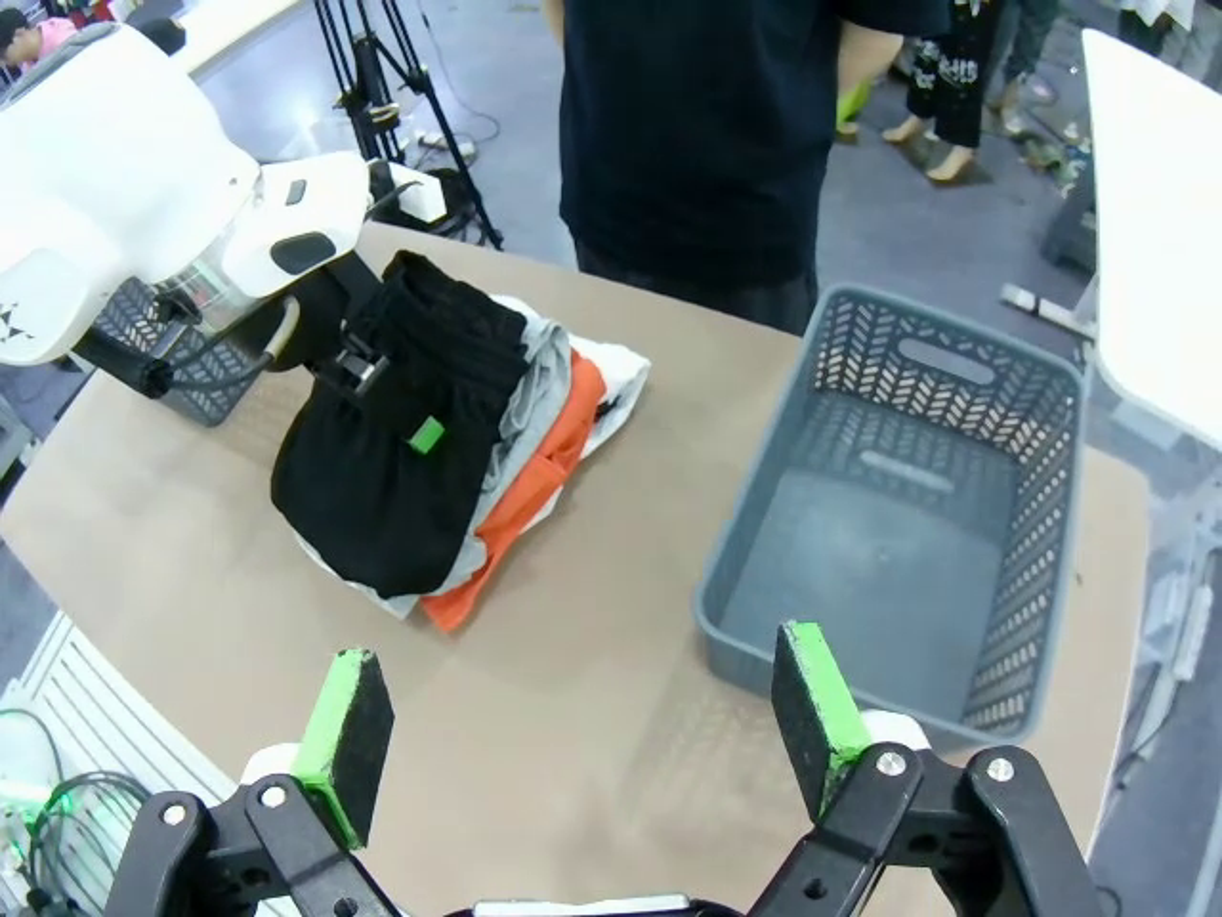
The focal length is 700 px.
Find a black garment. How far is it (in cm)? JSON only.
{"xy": [384, 507], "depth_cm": 44.8}
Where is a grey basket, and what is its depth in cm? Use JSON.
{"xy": [909, 497], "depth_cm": 55.0}
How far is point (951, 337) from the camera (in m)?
0.496
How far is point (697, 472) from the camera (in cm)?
58.5
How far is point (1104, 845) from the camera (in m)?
1.068
